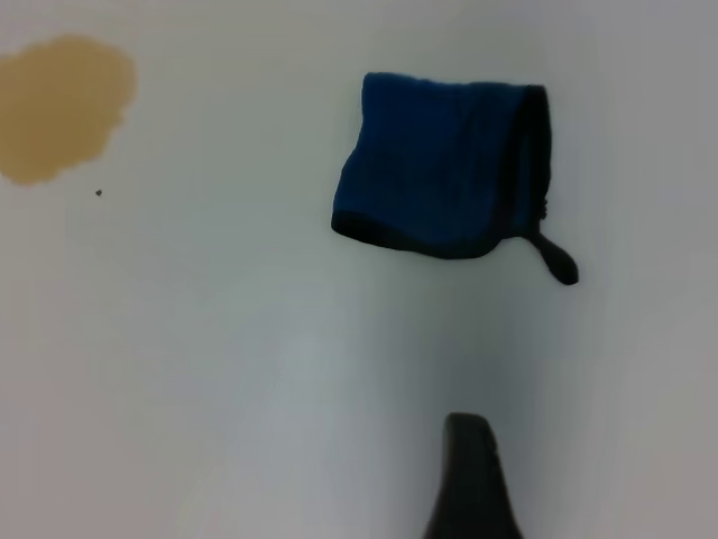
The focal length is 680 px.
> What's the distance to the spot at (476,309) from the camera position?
0.421 m
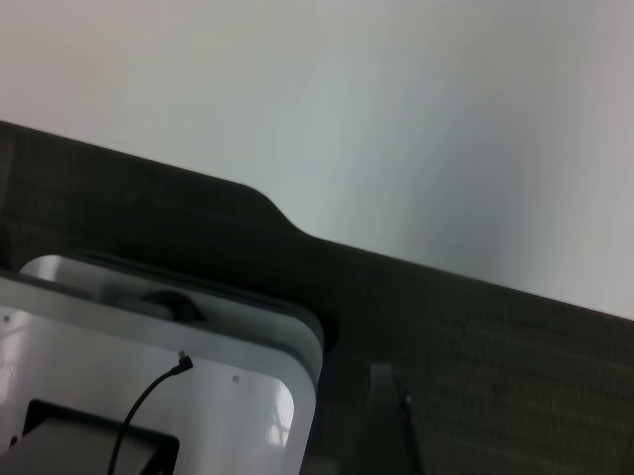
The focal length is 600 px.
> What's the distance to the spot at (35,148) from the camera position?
1.377 m
